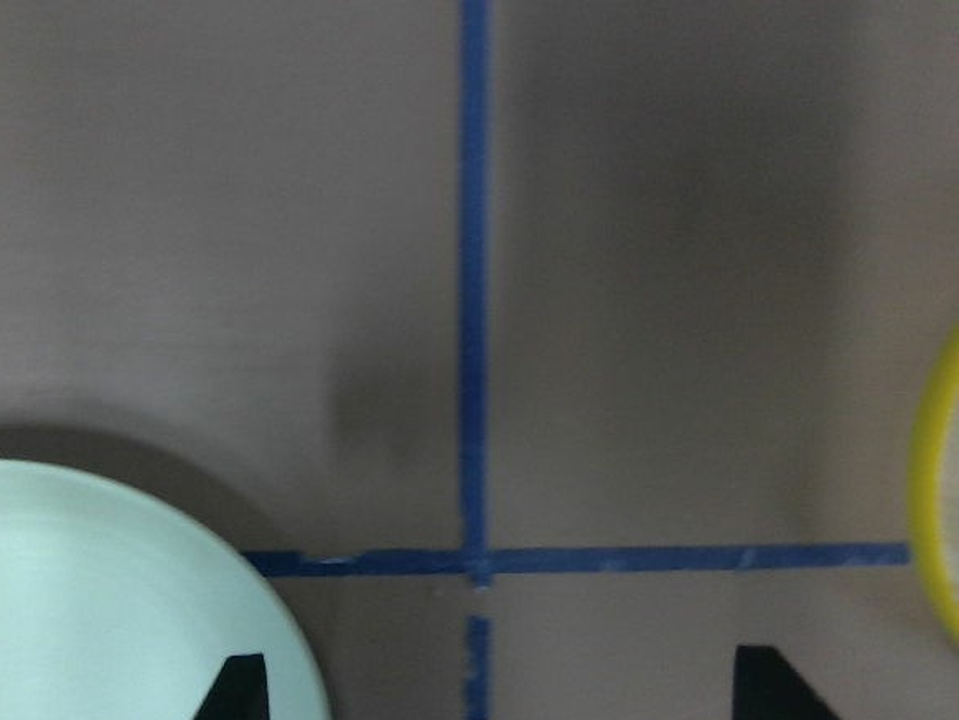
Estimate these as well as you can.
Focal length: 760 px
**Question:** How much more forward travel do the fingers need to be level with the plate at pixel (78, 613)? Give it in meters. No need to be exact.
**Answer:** 0.10 m more.

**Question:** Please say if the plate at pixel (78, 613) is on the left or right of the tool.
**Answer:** Confirmed: left.

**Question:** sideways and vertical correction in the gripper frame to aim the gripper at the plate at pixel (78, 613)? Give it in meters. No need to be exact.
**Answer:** You'd move 0.14 m to the left and 0.03 m down.

